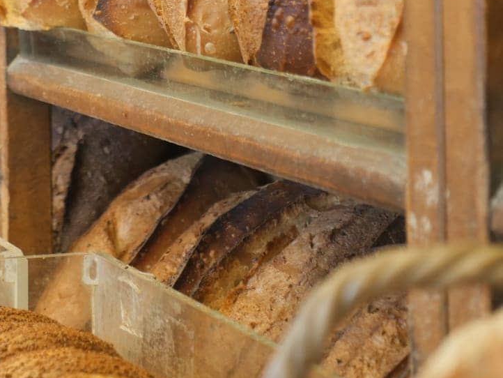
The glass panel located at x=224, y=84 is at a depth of 156 cm.
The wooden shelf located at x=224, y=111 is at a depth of 155 cm.
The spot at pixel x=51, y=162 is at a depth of 202 cm.
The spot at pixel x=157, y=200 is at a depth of 190 cm.
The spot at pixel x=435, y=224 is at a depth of 132 cm.
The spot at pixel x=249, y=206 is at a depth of 176 cm.
